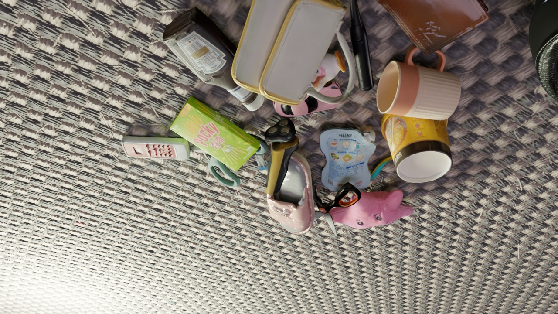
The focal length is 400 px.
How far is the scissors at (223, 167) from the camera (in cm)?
82.9
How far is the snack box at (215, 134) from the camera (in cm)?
76.2
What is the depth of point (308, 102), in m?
0.682
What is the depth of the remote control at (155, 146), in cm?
82.7
